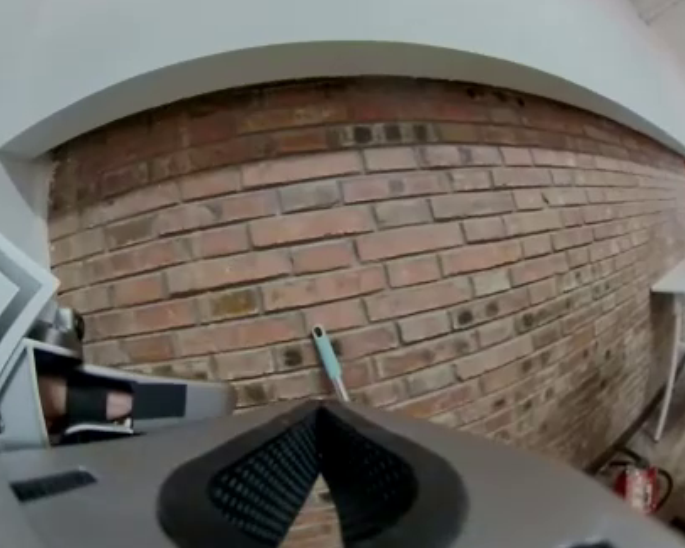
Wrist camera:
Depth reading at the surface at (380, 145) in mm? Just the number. 491
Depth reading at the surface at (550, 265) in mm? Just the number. 570
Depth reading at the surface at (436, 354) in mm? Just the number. 506
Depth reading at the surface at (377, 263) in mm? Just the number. 489
